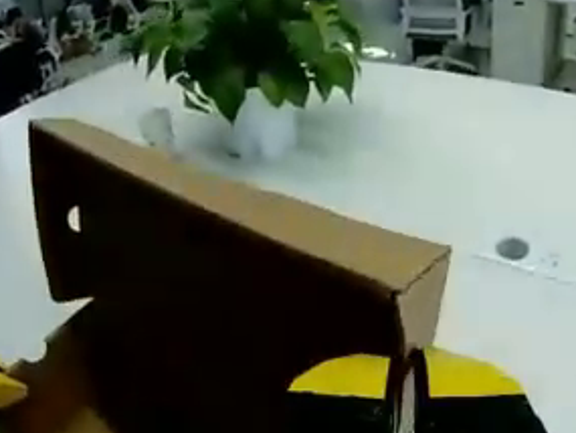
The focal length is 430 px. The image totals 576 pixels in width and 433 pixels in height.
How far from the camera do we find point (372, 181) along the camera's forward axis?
0.62 metres

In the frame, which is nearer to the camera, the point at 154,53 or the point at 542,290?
the point at 542,290

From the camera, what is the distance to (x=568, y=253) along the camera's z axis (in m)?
0.41

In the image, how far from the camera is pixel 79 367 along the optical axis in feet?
1.13

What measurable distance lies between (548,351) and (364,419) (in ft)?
1.11

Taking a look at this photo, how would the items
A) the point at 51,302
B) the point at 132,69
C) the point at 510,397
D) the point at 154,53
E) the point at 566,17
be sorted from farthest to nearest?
the point at 566,17
the point at 132,69
the point at 154,53
the point at 51,302
the point at 510,397

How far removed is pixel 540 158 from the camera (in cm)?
58.6

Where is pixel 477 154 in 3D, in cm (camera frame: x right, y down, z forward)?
(30.4, -9.6, 63.2)

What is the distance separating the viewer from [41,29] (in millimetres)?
4685

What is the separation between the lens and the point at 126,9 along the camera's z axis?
532.2cm

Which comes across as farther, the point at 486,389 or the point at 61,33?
the point at 61,33

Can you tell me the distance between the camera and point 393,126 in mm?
760

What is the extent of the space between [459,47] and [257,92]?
297.1cm

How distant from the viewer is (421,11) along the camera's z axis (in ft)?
9.49

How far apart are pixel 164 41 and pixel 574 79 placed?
2992 mm

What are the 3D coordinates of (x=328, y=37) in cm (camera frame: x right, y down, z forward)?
(5.4, -26.9, 60.5)

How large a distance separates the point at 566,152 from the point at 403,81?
0.48 meters
